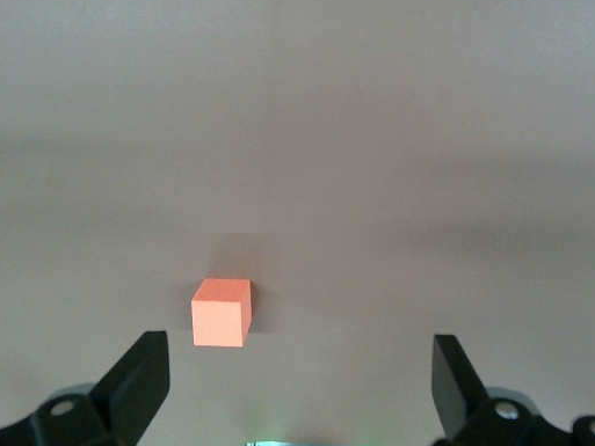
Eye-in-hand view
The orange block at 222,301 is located 16.0 inches from the end effector's fingertips.
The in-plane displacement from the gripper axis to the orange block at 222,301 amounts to 4.8 inches to the left and 5.2 inches down.
